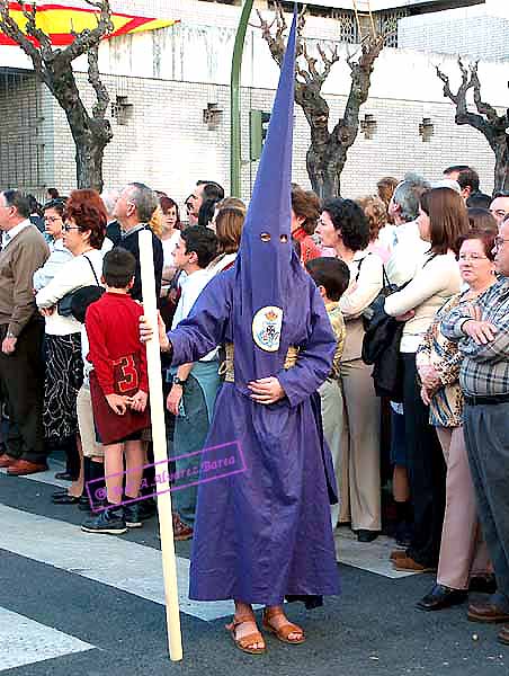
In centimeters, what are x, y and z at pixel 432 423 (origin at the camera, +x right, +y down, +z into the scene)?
(88, 42, 582)

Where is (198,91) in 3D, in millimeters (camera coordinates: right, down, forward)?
(-1269, -5601, 26844)

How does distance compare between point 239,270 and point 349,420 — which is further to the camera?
point 349,420

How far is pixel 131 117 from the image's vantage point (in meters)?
25.5

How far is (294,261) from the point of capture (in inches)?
204

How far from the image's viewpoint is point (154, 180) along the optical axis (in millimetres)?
25812

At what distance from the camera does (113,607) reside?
568 cm

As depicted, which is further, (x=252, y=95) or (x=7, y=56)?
(x=252, y=95)

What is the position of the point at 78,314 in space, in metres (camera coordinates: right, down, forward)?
(-1.14, -0.15, 7.63)

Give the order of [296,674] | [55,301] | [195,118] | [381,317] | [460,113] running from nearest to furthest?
1. [296,674]
2. [381,317]
3. [55,301]
4. [460,113]
5. [195,118]

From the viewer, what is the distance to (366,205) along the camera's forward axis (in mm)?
8172

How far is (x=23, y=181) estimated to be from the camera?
24438 millimetres

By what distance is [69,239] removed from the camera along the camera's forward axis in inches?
309

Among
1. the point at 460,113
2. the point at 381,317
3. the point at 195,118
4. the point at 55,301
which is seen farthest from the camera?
the point at 195,118

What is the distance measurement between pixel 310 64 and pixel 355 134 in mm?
1807

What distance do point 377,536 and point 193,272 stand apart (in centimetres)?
194

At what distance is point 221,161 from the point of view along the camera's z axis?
88.7 ft

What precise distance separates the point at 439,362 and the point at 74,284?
9.90ft

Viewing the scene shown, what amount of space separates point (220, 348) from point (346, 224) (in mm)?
1654

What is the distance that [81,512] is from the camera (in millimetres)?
7793

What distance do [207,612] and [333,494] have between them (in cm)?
85

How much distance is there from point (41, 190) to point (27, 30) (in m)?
4.73

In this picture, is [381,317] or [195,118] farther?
[195,118]
